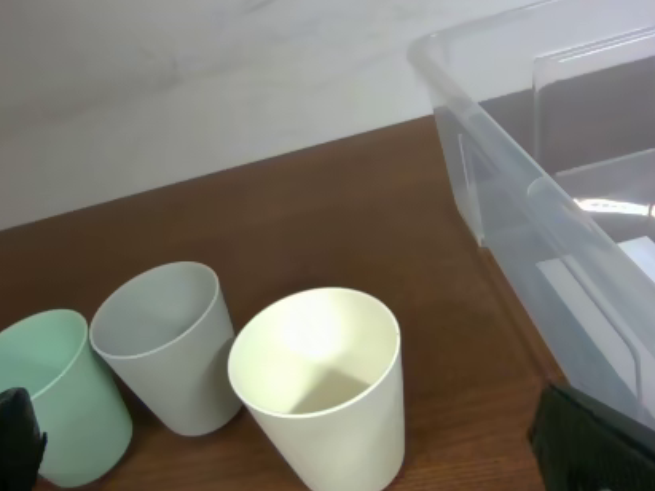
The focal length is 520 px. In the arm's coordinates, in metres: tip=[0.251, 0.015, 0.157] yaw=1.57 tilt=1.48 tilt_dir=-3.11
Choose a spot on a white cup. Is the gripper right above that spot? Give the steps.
White cup: at (160, 322)
Spot straight below the gripper: below the picture
Offset right in the picture ≈ -0.121 m
Offset up in the picture ≈ 0.188 m
Picture right, in the arm's axes = (cos(yaw), sin(yaw)) = (cos(1.57), sin(1.57)) = (0.001, 1.000)
Picture up, in the arm's axes = (-sin(yaw), cos(yaw)) = (-1.000, 0.001)
Move = offset right × picture right + offset up × picture up = -0.121 × (0.001, 1.000) + 0.188 × (-1.000, 0.001) = (-0.188, -0.121) m
Target = tip + move = (0.251, 0.015) + (-0.188, -0.121) = (0.063, -0.106) m
Distance to move = √((-0.188)² + (-0.121)²) = 0.224 m
Lined up (within 0.02 m)? 0.224 ≥ 0.02, so no
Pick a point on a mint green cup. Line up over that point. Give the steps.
Mint green cup: at (37, 357)
Spot straight below the gripper: below the picture
Offset right in the picture ≈ -0.198 m
Offset up in the picture ≈ 0.170 m
Picture right, in the arm's axes = (cos(yaw), sin(yaw)) = (cos(1.57), sin(1.57)) = (0.001, 1.000)
Picture up, in the arm's axes = (-sin(yaw), cos(yaw)) = (-1.000, 0.001)
Move = offset right × picture right + offset up × picture up = -0.198 × (0.001, 1.000) + 0.170 × (-1.000, 0.001) = (-0.170, -0.198) m
Target = tip + move = (0.251, 0.015) + (-0.170, -0.198) = (0.081, -0.183) m
Distance to move = √((-0.170)² + (-0.198)²) = 0.261 m
Already lined up (within 0.02 m)? 0.261 ≥ 0.02, so no
